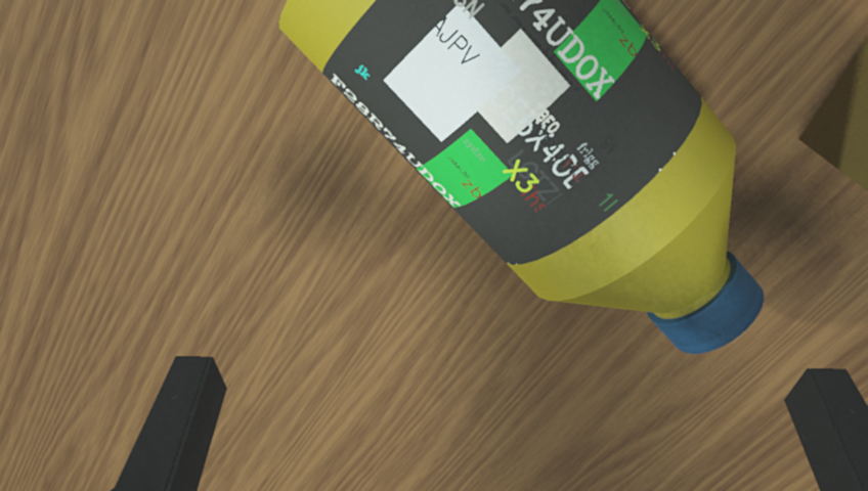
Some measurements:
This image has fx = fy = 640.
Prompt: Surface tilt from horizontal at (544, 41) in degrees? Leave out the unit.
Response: 30

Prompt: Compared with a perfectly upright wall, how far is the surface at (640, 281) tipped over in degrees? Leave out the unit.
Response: 52

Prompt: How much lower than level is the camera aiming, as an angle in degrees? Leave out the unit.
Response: 64

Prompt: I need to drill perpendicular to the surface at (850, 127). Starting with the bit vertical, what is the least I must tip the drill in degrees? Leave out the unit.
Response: 90

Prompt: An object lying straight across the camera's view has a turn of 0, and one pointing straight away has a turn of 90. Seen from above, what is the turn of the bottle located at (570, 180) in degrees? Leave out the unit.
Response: 46

